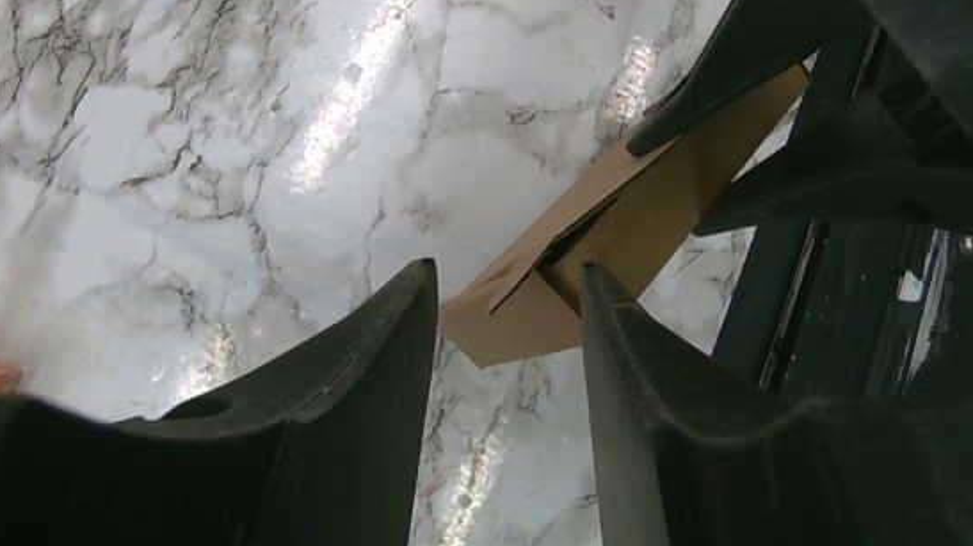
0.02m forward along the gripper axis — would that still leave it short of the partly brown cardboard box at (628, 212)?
yes
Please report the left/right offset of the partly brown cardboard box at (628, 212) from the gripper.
0.031m right
